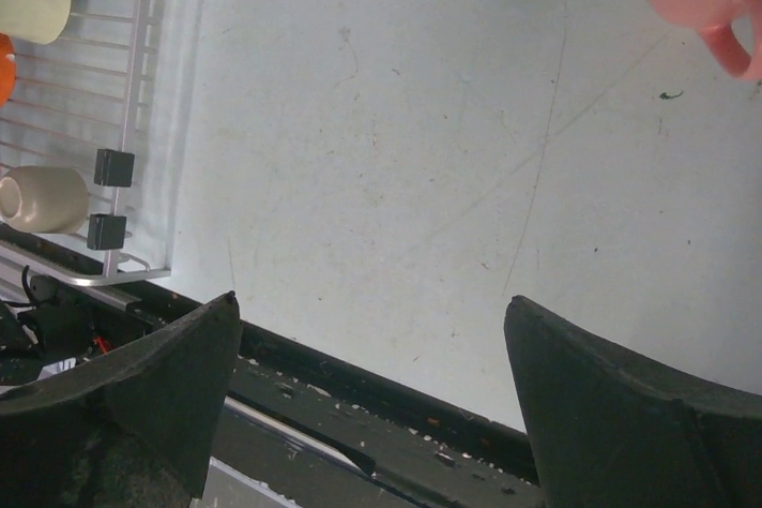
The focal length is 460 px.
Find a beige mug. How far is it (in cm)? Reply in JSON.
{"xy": [43, 192], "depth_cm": 41.3}
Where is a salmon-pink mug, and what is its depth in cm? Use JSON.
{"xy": [761, 63], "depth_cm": 20.5}
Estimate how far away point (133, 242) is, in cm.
49.4
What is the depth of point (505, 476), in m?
0.353
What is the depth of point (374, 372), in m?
0.392
